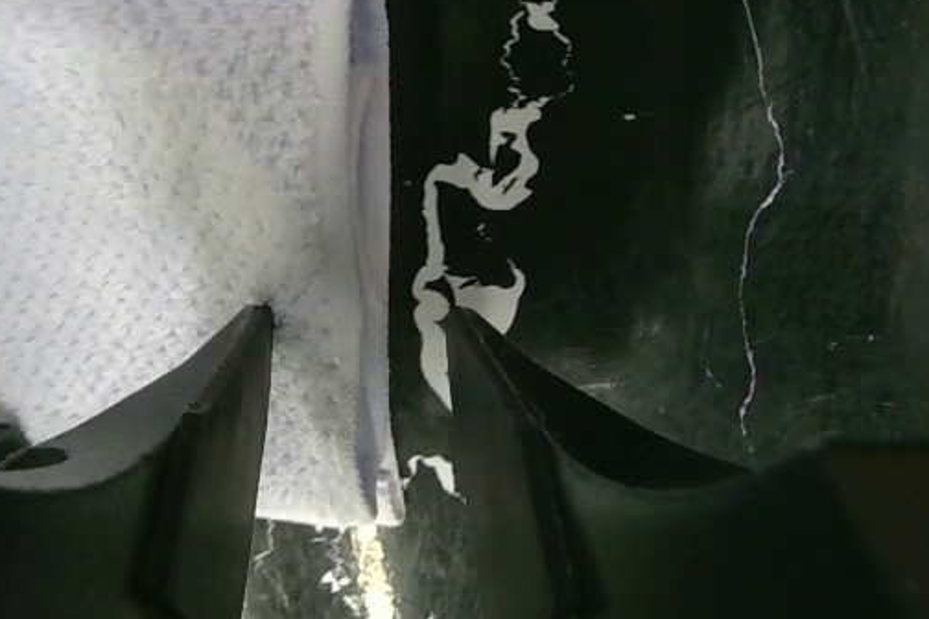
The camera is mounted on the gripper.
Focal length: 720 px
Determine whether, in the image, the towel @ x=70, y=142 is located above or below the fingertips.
above
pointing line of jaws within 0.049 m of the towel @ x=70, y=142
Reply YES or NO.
NO
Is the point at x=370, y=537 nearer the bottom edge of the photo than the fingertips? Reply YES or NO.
YES
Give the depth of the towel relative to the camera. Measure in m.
about 0.145 m
